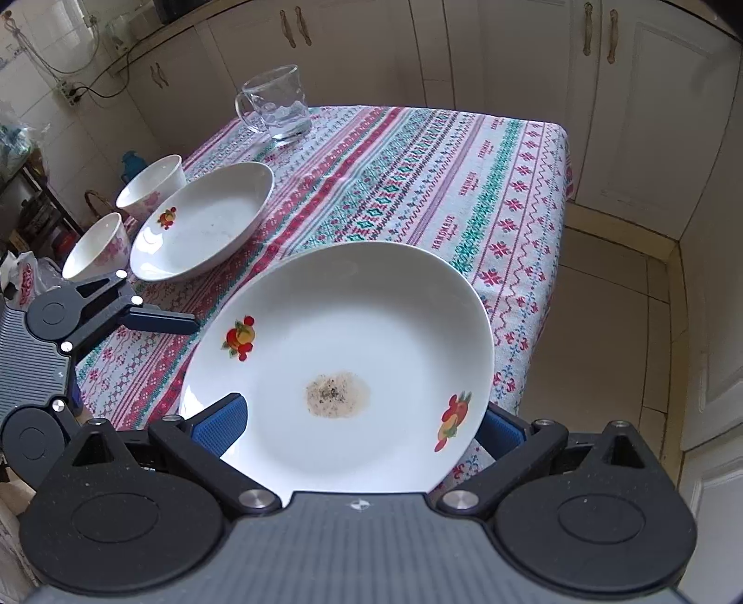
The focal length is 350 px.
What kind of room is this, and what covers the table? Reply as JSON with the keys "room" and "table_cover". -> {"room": "kitchen", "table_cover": "patterned tablecloth"}
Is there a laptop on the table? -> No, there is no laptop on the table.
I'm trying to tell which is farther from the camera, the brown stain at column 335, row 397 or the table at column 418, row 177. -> The table.
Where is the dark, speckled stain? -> On the large white plate held by the gripper
